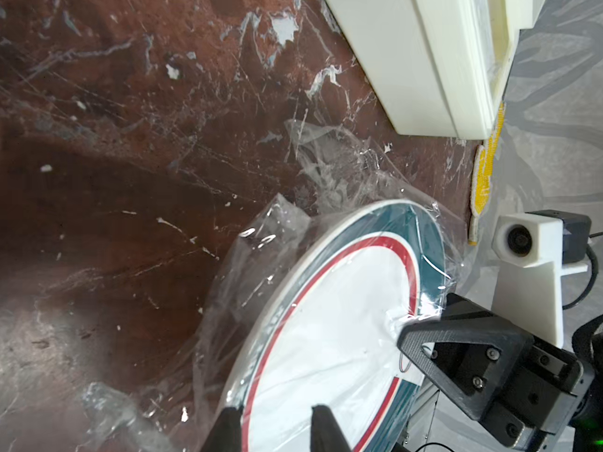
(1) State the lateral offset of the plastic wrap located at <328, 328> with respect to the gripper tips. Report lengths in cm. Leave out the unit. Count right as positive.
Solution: +2.7
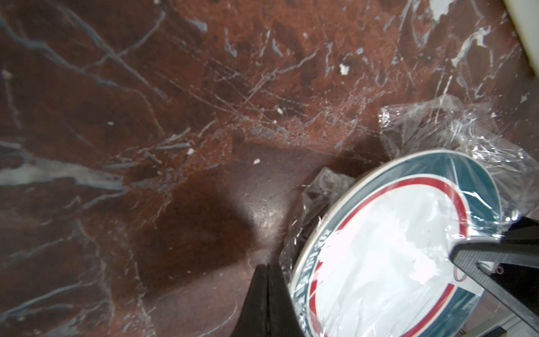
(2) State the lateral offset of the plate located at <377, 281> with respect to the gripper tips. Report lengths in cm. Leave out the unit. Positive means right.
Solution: +7.9
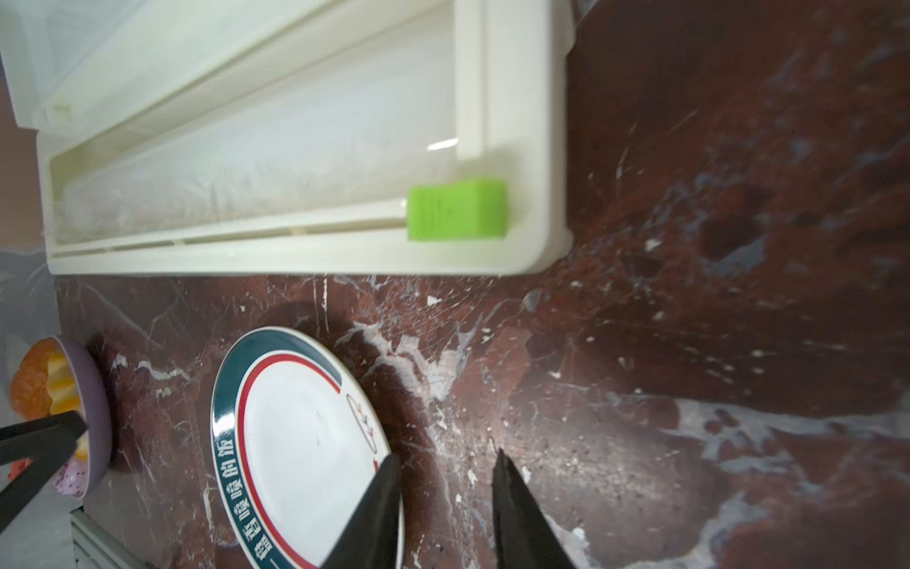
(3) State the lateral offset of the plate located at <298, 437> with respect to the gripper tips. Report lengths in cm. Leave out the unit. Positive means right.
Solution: -10.2
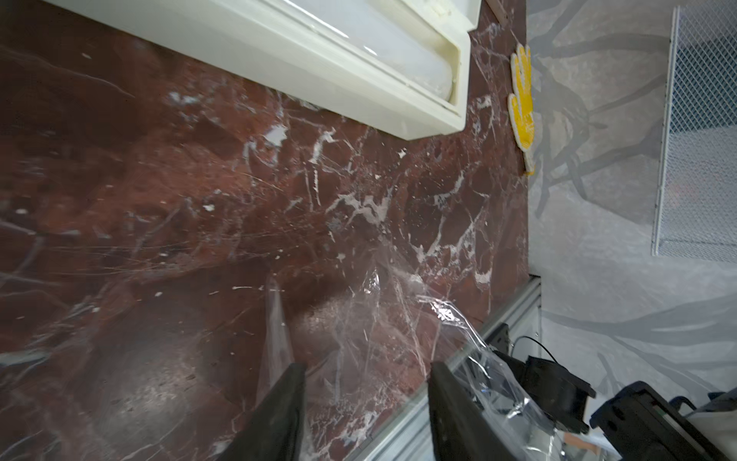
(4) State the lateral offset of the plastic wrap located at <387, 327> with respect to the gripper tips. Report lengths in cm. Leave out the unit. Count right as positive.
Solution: +2.6
